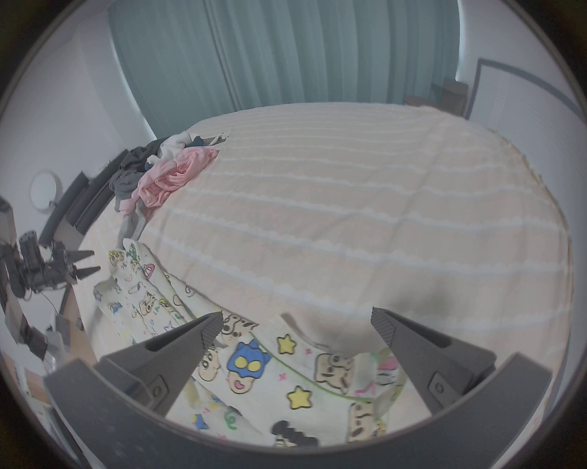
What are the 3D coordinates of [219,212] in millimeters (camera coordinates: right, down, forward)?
(-156, -47, 314)

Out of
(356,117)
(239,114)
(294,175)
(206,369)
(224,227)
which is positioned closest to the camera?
(206,369)

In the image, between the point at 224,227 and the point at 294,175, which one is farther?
the point at 294,175

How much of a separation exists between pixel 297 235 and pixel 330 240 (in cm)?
5.3

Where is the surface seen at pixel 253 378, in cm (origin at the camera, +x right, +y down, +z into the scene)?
(-3.8, 13.9, 11.7)

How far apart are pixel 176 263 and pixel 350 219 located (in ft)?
1.061

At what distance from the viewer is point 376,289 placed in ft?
0.590

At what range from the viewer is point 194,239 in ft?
0.922

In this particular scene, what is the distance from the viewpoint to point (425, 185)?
24.4cm

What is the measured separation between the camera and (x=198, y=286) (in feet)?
0.735

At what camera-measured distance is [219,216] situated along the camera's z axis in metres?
0.306

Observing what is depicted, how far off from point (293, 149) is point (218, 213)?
27.8 centimetres

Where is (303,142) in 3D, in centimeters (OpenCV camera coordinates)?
(3.1, -28.5, 44.5)

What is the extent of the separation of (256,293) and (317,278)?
8.7 cm

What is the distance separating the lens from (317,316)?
0.582 feet

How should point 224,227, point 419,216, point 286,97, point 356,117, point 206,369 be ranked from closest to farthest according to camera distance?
1. point 206,369
2. point 419,216
3. point 224,227
4. point 356,117
5. point 286,97

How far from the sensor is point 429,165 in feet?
0.871

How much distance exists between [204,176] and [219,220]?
23.3 centimetres

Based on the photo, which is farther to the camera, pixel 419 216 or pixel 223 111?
pixel 223 111

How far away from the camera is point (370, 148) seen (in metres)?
0.369

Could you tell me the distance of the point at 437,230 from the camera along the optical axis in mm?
194

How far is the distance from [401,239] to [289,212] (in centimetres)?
18.8

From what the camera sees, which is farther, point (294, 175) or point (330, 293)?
point (294, 175)
